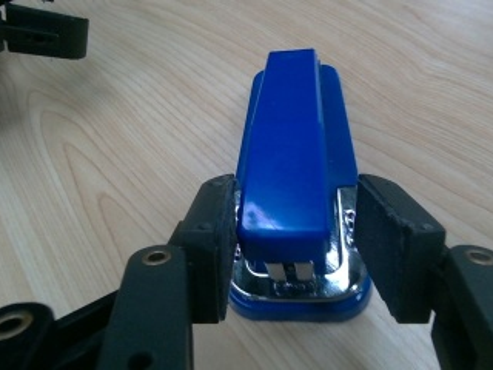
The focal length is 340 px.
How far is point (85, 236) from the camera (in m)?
0.160
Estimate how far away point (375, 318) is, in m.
0.125
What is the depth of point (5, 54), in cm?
25.7
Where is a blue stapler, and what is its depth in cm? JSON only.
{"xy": [301, 281], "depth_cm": 12.2}
